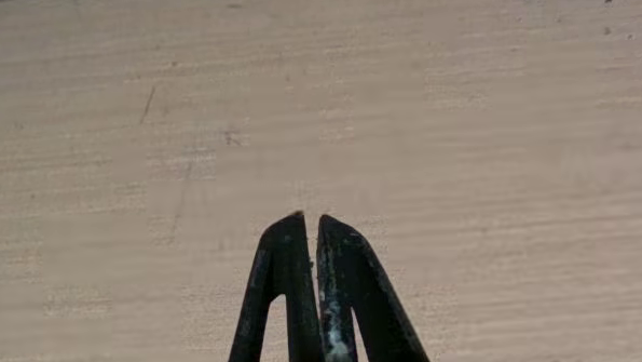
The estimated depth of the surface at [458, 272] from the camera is 26.1 cm.
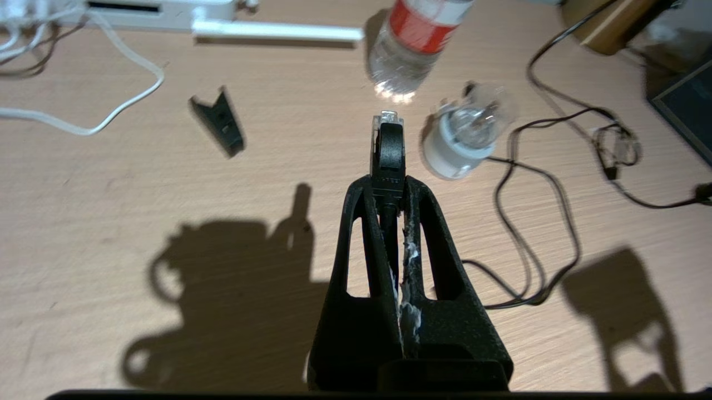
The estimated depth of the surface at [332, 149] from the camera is 35.2 cm.
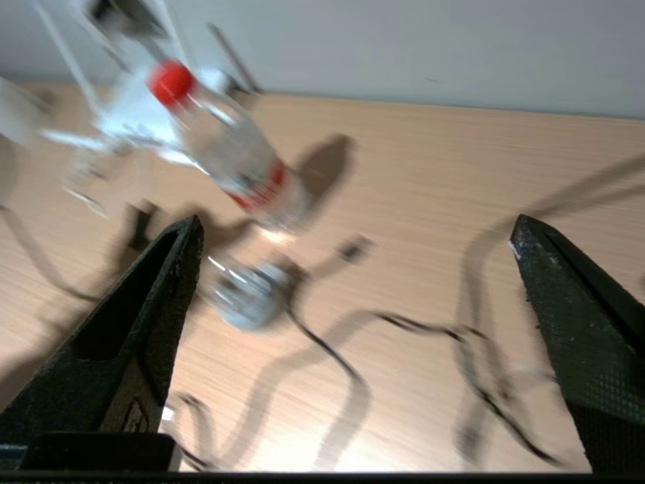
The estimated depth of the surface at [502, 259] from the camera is 38.1 cm.
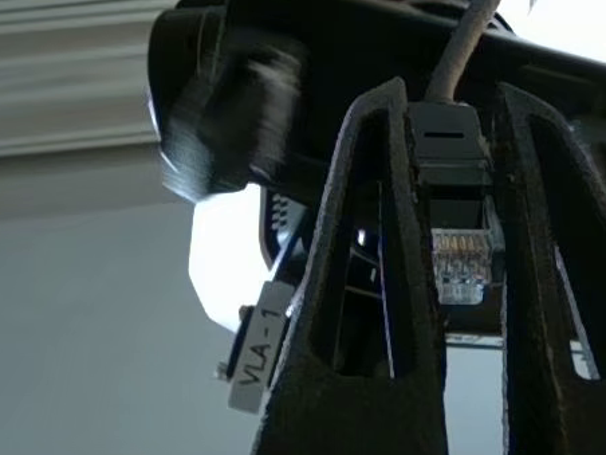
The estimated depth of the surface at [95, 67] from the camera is 252.2 cm.
